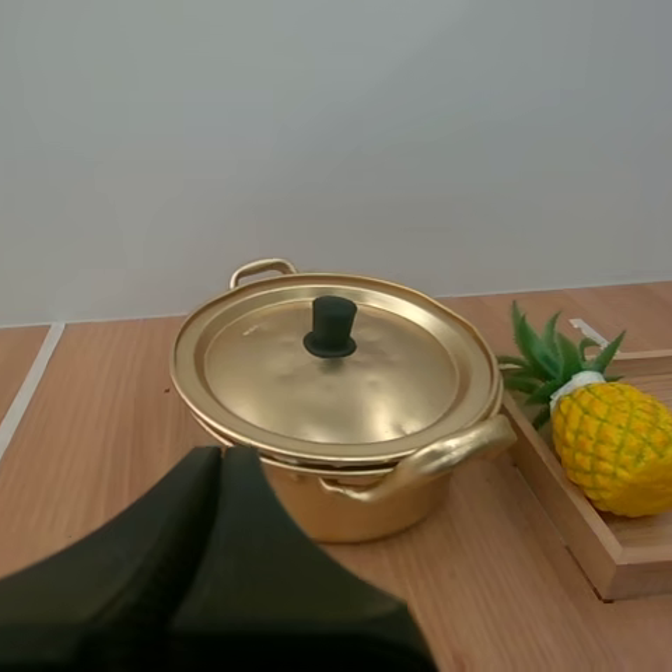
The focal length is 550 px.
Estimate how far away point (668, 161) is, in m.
0.465
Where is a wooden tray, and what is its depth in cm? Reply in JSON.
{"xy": [669, 552], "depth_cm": 23.6}
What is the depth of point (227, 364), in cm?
28.6
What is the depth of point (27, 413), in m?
0.376
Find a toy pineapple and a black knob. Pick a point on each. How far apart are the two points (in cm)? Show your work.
Toy pineapple: at (632, 455), depth ~ 24.3 cm
Black knob: at (331, 339), depth ~ 27.8 cm
Gap across the image ~ 14.3 cm
Depth gap = 27.8 - 24.3 = 3.5 cm
Total distance = sqrt(gap across the image**2 + depth gap**2) = sqrt(14.3**2 + 3.5**2) = 14.7 cm
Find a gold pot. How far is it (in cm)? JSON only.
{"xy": [361, 388], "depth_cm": 26.2}
